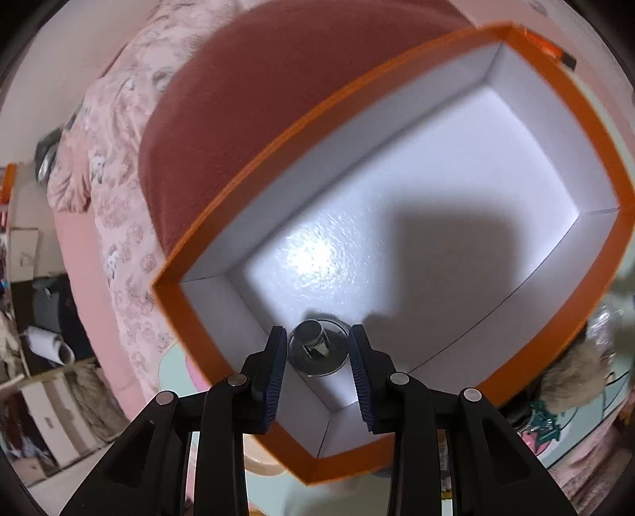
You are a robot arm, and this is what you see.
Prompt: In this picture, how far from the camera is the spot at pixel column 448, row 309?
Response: 11.9 centimetres

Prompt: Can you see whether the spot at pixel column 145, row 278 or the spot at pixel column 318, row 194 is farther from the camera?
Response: the spot at pixel column 145, row 278

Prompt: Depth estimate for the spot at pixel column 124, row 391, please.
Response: 46.0 centimetres

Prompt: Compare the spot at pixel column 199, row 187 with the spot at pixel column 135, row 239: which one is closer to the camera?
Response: the spot at pixel column 199, row 187

